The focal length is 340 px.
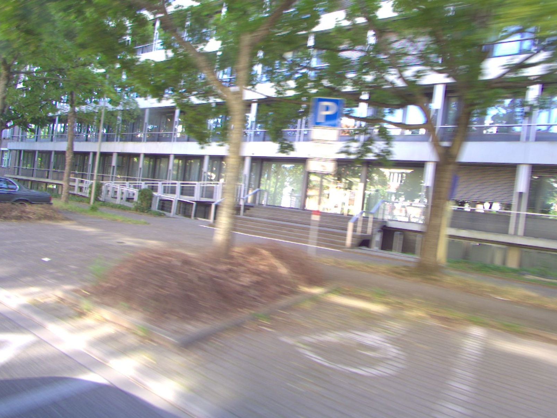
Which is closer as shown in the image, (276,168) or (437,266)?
(437,266)

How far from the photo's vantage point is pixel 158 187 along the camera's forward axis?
1157 inches

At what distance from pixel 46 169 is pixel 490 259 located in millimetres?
44892

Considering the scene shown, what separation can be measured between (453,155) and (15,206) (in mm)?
15444

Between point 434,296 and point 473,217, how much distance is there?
36.8 ft

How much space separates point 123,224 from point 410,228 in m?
12.6

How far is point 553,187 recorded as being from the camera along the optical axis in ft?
46.0

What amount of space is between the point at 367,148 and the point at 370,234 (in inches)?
213

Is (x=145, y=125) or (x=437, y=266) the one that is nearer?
(x=437, y=266)

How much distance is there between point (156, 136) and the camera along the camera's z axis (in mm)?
29639

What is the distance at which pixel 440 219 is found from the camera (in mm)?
7925

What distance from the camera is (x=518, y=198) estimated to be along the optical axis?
14.5 m

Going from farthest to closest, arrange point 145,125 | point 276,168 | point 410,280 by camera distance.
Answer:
point 145,125 → point 276,168 → point 410,280

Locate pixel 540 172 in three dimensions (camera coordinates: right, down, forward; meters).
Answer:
(11.34, -1.54, 14.23)

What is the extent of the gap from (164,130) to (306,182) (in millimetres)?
15417

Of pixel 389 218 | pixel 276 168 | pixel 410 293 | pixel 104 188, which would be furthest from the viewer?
pixel 104 188

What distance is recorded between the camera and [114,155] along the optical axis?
1221 inches

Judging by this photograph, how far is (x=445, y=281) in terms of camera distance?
7.41m

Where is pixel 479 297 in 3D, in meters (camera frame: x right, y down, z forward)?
(4.04, 1.72, 6.61)

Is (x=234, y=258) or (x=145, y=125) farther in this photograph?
(x=145, y=125)

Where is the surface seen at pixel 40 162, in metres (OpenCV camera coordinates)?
(-27.36, -5.10, 41.78)

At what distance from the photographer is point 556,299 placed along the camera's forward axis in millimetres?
7310

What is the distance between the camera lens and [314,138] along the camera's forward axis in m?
7.11
